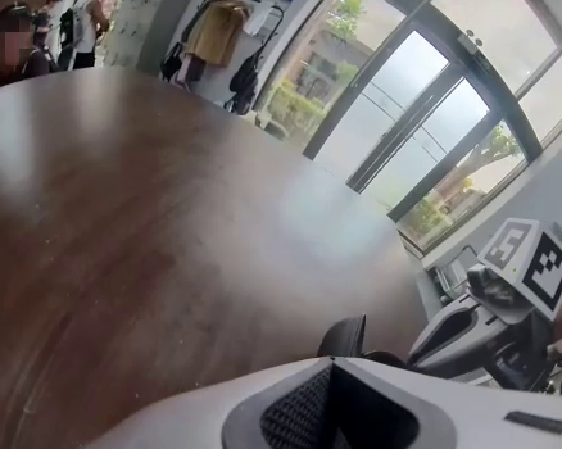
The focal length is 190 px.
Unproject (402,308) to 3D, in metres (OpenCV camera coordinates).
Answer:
(0.207, 0.143, 0.270)

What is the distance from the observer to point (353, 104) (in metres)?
2.204

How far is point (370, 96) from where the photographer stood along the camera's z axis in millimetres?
2087

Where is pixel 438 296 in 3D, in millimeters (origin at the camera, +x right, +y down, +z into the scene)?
(2231, 993, 2050)

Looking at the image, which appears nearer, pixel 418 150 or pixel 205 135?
pixel 205 135

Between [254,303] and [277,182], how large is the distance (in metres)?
0.260

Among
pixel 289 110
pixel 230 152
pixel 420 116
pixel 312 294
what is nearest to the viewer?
pixel 312 294

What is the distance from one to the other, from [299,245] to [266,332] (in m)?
0.139

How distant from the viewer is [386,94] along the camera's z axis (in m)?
1.997

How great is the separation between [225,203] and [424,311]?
41.3 cm

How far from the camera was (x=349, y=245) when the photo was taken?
339 mm

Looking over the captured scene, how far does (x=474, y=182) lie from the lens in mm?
1943

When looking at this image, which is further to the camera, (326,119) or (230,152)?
(326,119)

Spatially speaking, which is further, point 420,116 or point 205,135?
point 420,116

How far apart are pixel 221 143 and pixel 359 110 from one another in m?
2.461

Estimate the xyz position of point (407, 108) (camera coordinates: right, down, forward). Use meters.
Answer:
(1.455, -1.536, 1.968)

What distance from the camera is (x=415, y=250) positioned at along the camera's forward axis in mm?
2710

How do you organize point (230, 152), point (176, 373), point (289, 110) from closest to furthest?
point (176, 373) < point (230, 152) < point (289, 110)

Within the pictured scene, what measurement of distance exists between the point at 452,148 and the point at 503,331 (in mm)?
2960

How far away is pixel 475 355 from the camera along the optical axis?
0.300ft

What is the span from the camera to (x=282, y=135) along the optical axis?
274.5 cm

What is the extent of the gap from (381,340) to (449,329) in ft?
0.295

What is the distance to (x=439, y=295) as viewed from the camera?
2104mm
